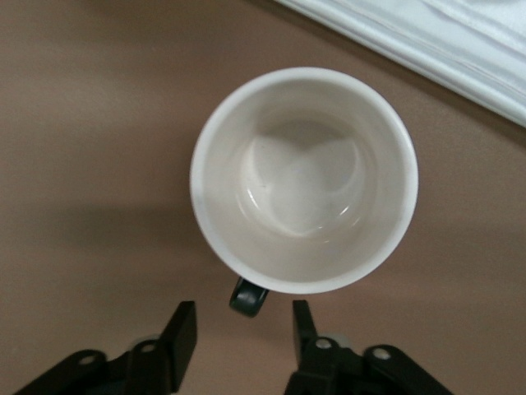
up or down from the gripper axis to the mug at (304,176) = up
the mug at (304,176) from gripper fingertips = 9cm
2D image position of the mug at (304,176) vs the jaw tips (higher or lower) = higher
